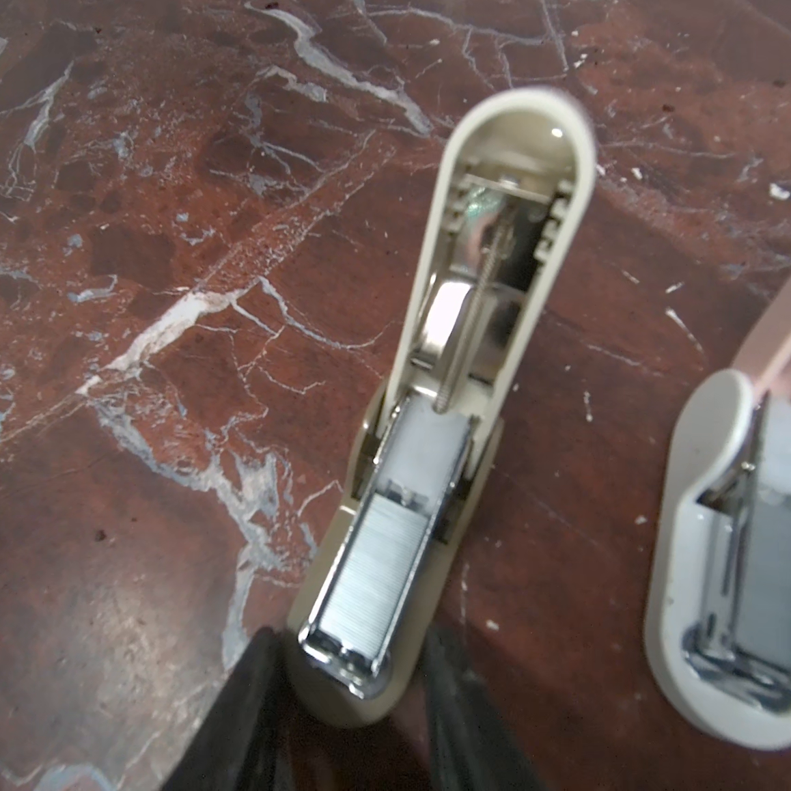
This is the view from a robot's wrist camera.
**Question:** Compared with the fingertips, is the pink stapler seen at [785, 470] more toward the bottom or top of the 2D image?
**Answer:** The pink stapler seen at [785, 470] is closer to the top edge than the fingertips.

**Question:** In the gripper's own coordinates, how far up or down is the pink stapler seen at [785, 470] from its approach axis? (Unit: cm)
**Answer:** Move 3.2 centimetres up.

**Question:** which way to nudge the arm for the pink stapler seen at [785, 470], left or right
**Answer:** Easy: right.

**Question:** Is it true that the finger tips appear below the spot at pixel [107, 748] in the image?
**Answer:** No.

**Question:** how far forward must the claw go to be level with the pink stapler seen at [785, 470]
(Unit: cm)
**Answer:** About 1.2 centimetres, forward only.

